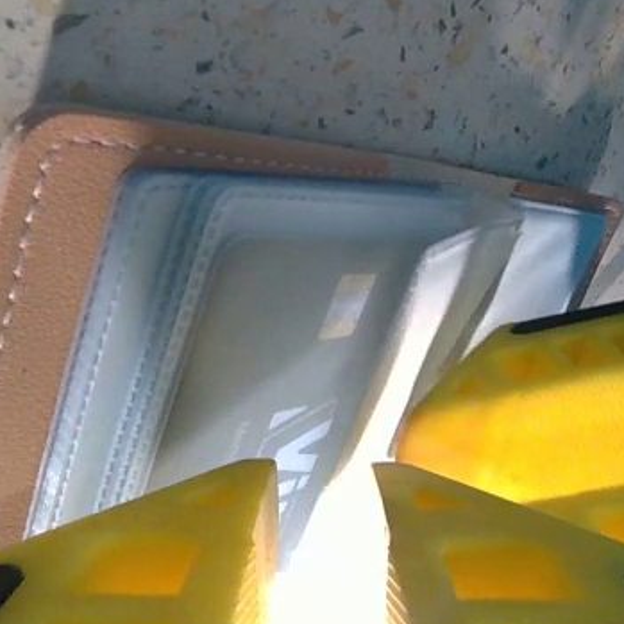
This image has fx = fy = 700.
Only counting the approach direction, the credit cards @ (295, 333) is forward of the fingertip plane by 0.016 m.
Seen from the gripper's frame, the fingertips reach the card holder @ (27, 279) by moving 0.031 m left, 0.036 m up and 0.004 m back.
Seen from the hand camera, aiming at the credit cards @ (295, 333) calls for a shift up.
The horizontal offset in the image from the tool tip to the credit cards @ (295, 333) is 0.004 m left.
